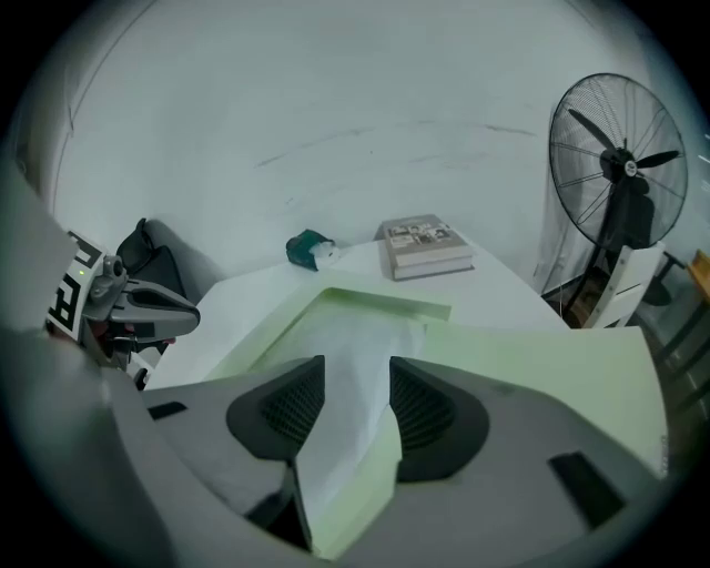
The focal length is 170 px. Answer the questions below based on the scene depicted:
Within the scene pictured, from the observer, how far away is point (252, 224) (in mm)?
505

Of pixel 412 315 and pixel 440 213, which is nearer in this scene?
pixel 412 315

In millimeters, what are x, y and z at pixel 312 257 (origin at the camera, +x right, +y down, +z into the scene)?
(-114, -57, 417)

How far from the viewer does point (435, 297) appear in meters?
0.22

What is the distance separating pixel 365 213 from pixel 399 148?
0.23 meters

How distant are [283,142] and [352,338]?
0.54 m

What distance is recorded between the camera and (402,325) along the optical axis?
251mm

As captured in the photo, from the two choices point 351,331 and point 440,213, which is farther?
point 440,213

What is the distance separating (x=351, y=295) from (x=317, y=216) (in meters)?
0.36

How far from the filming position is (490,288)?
10.40 inches

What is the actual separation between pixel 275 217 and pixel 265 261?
17.6cm

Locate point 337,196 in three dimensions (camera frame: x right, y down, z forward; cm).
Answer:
(-6.0, -25.7, 48.5)

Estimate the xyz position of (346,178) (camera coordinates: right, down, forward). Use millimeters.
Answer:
(-31, -304, 455)

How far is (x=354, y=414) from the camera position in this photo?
164 millimetres

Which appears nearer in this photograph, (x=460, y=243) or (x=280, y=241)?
(x=460, y=243)

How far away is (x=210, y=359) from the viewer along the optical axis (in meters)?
0.28

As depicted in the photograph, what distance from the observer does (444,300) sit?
21.4 cm

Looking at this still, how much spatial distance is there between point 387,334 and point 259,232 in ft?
1.76

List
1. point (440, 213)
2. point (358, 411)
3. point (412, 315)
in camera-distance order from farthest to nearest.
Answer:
1. point (440, 213)
2. point (412, 315)
3. point (358, 411)

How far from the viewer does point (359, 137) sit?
1.277ft

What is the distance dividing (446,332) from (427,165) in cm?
49.2

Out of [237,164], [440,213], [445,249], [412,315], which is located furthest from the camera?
[440,213]

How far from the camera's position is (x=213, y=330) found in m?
0.35
